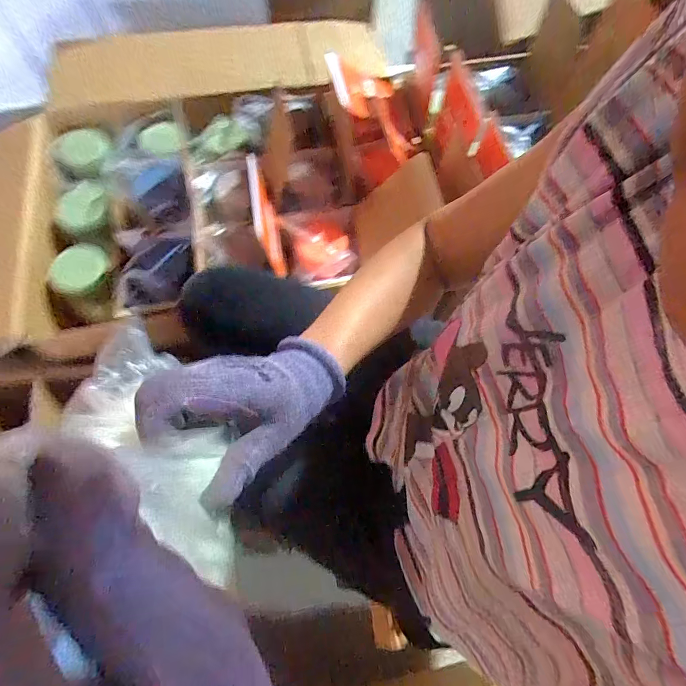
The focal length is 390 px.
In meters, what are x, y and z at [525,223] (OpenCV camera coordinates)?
(0.126, -0.083, 0.267)

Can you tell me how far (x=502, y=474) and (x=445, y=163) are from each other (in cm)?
73.0

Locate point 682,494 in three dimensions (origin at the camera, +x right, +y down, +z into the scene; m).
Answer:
(0.138, 0.062, 0.157)

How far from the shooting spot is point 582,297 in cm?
22.5

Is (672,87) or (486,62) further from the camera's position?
(486,62)

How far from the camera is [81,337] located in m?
0.65

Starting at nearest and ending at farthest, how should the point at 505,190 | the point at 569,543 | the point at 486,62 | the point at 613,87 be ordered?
the point at 569,543 → the point at 613,87 → the point at 505,190 → the point at 486,62

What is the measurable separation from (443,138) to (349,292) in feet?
1.91

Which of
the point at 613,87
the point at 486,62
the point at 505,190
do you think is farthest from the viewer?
the point at 486,62

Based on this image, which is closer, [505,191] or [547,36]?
[505,191]

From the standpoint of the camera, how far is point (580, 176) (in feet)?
0.75

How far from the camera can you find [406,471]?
37.0 centimetres

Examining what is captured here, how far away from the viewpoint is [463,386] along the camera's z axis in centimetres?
28.4

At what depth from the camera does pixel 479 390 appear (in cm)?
27.3

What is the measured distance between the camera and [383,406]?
0.46 meters

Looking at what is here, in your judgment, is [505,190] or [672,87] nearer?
[672,87]

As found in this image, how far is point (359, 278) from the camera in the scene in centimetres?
38.4

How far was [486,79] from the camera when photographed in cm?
83.3

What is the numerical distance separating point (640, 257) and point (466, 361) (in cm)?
12.0

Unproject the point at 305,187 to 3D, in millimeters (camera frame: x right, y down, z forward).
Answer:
(-76, -318, 789)

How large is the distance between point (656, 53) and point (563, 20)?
91.7 centimetres

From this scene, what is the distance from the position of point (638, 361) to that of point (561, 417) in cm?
5.1

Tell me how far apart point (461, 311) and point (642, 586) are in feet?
0.66
